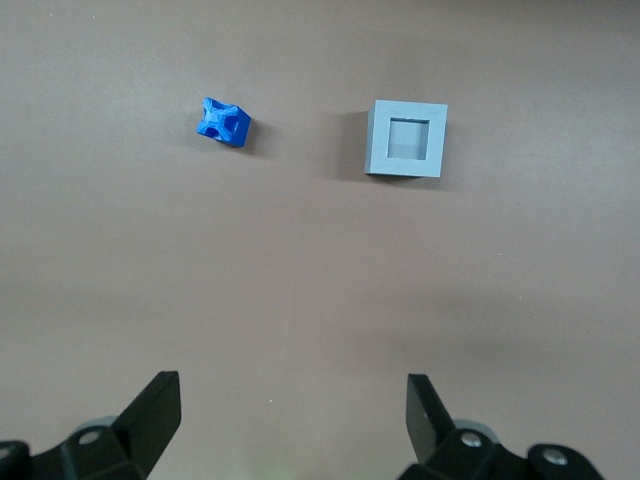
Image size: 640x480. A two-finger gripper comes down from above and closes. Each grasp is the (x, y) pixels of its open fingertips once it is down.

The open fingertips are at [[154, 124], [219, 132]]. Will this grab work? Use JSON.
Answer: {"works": false, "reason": "finger_hits_object"}

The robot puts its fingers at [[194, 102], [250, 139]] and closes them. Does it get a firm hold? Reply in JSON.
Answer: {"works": true}

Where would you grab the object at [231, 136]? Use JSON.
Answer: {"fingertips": [[219, 146], [227, 98]]}

